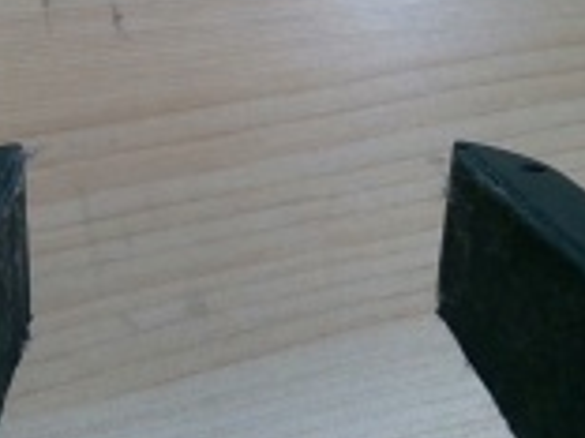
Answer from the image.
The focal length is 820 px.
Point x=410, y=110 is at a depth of two hundred forty-one millimetres.
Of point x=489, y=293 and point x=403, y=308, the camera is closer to point x=489, y=293.
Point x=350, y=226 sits two hundred fifteen millimetres from the camera.
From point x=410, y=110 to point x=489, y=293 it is one hundred fifty-two millimetres.
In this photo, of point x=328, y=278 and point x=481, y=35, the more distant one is point x=481, y=35.
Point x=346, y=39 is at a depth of two hundred fifty-five millimetres.
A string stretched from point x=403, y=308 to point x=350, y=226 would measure twenty-five millimetres.
